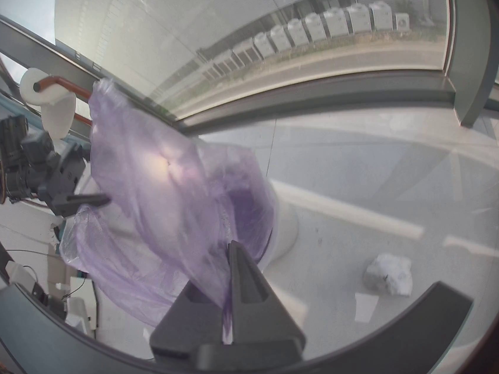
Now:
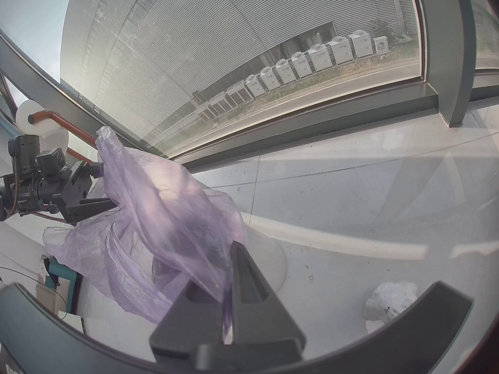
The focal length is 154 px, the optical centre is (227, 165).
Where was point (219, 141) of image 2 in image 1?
[234, 103]
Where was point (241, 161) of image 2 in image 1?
[257, 124]
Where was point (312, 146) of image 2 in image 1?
[331, 117]
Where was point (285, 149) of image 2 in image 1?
[303, 117]
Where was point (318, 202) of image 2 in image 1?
[333, 171]
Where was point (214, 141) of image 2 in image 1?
[226, 103]
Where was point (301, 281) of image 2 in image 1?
[311, 242]
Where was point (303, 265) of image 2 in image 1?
[314, 227]
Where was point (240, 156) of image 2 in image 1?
[256, 119]
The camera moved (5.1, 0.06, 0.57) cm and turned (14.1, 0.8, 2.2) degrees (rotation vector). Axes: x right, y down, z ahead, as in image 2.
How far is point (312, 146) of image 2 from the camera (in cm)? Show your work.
Match in image 1: (331, 117)
Lens distortion: too large to triangulate
Estimated depth ~ 43.9 cm
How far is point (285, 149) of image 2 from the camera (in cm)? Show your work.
Match in image 1: (303, 117)
Lens distortion: too large to triangulate
Estimated depth ~ 50.1 cm
